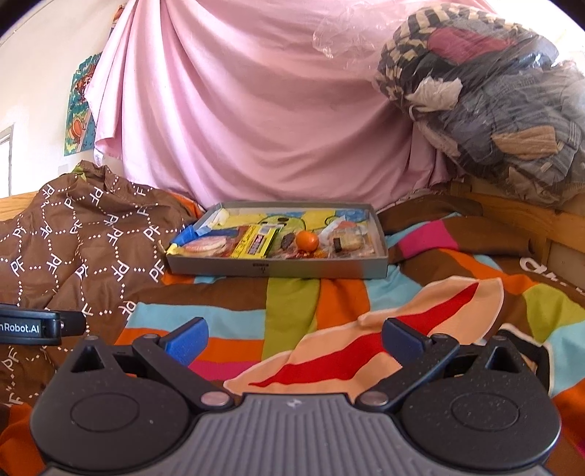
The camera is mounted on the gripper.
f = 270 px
Q1. what is distance between the striped blanket at (293, 304) and pixel (487, 293)
Measure in cm. (Use n/a if it's out of view.)
A1. 24.6 centimetres

Q2. Where in the image can you see the orange ball? (Use n/a if it's out of view.)
A2. (306, 241)

Q3. Find the depth of the pink sheet at (256, 110). Measure in cm. (Use n/a if it's out of view.)
A3. 59.8 centimetres

Q4. Locate a shallow grey box and estimate the distance from the camera (cm). (Use n/a if it's out of view.)
A4. (278, 269), 39.0 centimetres

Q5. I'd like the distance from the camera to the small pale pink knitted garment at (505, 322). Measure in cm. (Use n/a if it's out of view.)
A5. n/a

